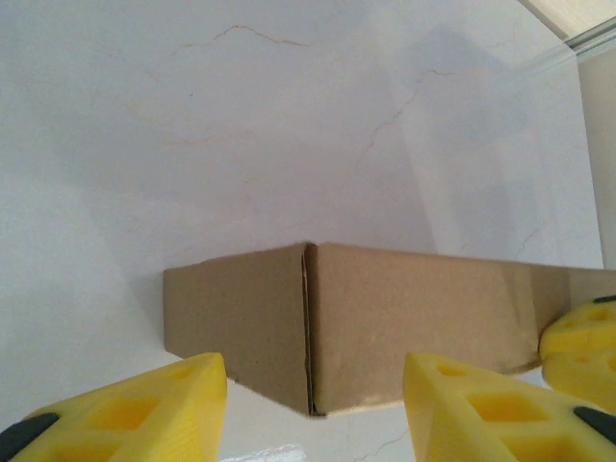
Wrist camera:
What is the Euclidean distance from the gripper fingertips to the box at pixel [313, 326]? Roughly is fine.
Answer: About 2 cm.
